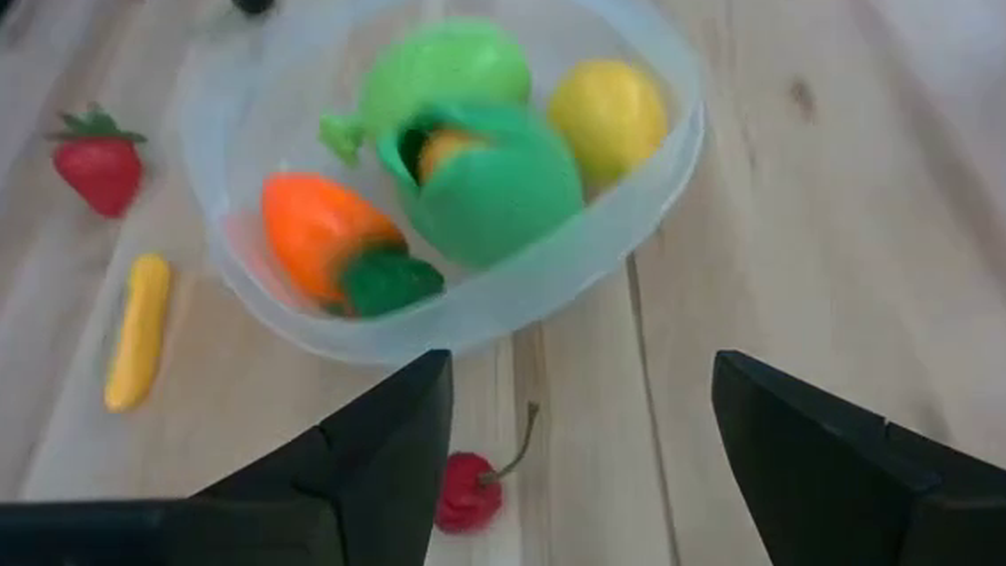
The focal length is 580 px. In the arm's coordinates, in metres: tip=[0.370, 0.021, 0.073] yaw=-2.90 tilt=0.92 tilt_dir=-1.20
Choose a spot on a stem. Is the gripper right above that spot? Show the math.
Stem: pixel (488, 479)
Spot straight below the gripper: (621, 472)
Error right in the image: about -0.040 m
Error up in the image: about -0.003 m
Image right, in the arm's axes = (cos(yaw), sin(yaw)) = (cos(-2.90), sin(-2.90)) = (-0.971, -0.239)
Image up, in the arm's axes = (-sin(yaw), cos(yaw)) = (0.239, -0.971)
Move = error right * image right + error up * image up = -0.040 * (-0.971, -0.239) + (-0.003) * (0.239, -0.971) = (0.038, 0.012) m
New position = tip + move = (0.370, 0.021) + (0.038, 0.012) = (0.408, 0.033) m
Length of the move = sqrt(0.038^2 + 0.012^2) = 0.040 m
Lined up (within 0.02 m)? 0.040 >= 0.02, so no
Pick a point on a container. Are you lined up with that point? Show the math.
Container: pixel (565, 29)
Spot straight below the gripper: (621, 472)
Error right in the image: about -0.012 m
Error up in the image: about 0.177 m
Image right, in the arm's axes = (cos(yaw), sin(yaw)) = (cos(-2.90), sin(-2.90)) = (-0.971, -0.239)
Image up, in the arm's axes = (-sin(yaw), cos(yaw)) = (0.239, -0.971)
Move = error right * image right + error up * image up = -0.012 * (-0.971, -0.239) + 0.177 * (0.239, -0.971) = (0.054, -0.169) m
New position = tip + move = (0.370, 0.021) + (0.054, -0.169) = (0.424, -0.148) m
Length of the move = sqrt(0.054^2 + (-0.169)^2) = 0.177 m
Lined up (within 0.02 m)? 0.177 >= 0.02, so no
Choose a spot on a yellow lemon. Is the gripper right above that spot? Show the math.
Yellow lemon: pixel (607, 107)
Spot straight below the gripper: (621, 472)
Error right in the image: about 0.005 m (measured parallel to the ground, though from here the point appears left of the landing spot)
Error up in the image: about 0.111 m
Image right, in the arm's axes = (cos(yaw), sin(yaw)) = (cos(-2.90), sin(-2.90)) = (-0.971, -0.239)
Image up, in the arm's axes = (-sin(yaw), cos(yaw)) = (0.239, -0.971)
Move = error right * image right + error up * image up = 0.005 * (-0.971, -0.239) + 0.111 * (0.239, -0.971) = (0.022, -0.109) m
New position = tip + move = (0.370, 0.021) + (0.022, -0.109) = (0.392, -0.088) m
Length of the move = sqrt(0.022^2 + (-0.109)^2) = 0.111 m
Lined up (within 0.02 m)? 0.111 >= 0.02, so no
